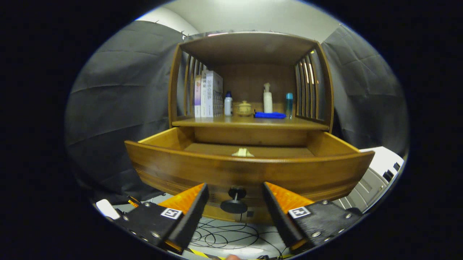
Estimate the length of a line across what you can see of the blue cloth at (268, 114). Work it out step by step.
Physical span ≈ 13.9 cm
Endpoints: (254, 114), (286, 115)
Apparent span = √((286 − 254)² + (115 − 114)²) = 32 px
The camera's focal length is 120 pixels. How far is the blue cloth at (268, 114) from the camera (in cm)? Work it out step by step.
Depth = focal length × physical span ÷ apparent span = 120 × 13.9 ÷ 32 = 52.1 cm
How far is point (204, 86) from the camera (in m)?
0.494
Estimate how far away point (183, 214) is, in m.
0.068
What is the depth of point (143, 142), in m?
0.225
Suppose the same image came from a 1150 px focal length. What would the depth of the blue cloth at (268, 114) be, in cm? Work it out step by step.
Depth = focal length × physical span ÷ apparent span = 1150 × 13.9 ÷ 32 = 499.5 cm
